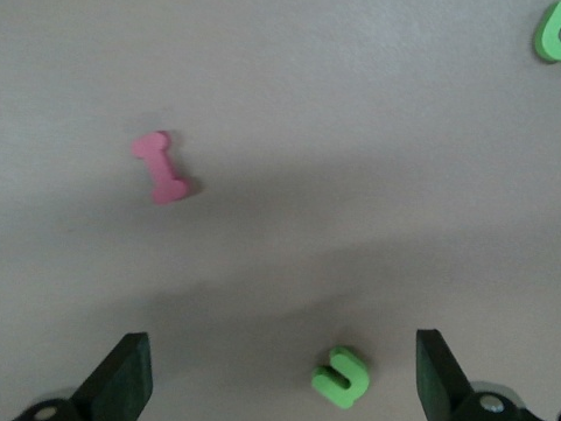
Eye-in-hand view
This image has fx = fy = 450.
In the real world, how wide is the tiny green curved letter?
1.1 in

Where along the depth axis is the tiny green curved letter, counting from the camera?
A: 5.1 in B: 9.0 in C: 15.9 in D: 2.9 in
B: 9.0 in

